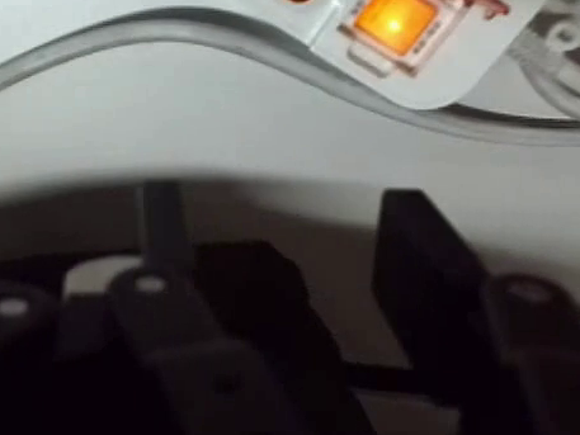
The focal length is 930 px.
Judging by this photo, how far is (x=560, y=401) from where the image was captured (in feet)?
0.342

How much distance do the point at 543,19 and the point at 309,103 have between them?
88 millimetres

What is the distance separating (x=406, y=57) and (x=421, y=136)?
0.064m

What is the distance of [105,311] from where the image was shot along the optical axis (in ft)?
0.413

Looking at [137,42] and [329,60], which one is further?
[137,42]

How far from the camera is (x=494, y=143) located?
15.17 inches

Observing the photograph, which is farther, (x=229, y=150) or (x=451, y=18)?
(x=229, y=150)

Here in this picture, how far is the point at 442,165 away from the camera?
38.9cm

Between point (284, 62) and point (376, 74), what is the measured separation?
0.038 meters

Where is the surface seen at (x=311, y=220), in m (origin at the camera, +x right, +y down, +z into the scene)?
(0.008, 0.001, 0.397)

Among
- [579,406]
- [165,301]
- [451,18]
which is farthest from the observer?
[451,18]

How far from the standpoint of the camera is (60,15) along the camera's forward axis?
0.342 m

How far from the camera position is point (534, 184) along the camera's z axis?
0.397 meters

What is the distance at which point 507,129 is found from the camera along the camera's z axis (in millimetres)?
378

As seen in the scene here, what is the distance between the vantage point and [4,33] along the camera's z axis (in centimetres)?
34.3

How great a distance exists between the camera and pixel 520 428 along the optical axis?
0.109 meters

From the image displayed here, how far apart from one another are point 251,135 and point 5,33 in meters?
0.105

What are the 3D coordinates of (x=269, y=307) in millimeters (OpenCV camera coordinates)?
(-9, 35, 369)

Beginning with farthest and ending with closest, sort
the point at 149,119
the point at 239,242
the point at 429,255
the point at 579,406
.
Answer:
the point at 239,242, the point at 149,119, the point at 429,255, the point at 579,406

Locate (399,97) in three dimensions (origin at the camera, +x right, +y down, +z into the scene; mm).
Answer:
(36, -42, 329)

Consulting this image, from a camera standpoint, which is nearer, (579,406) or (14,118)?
(579,406)

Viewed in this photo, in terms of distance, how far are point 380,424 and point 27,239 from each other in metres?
0.187

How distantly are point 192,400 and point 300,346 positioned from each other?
27.6cm
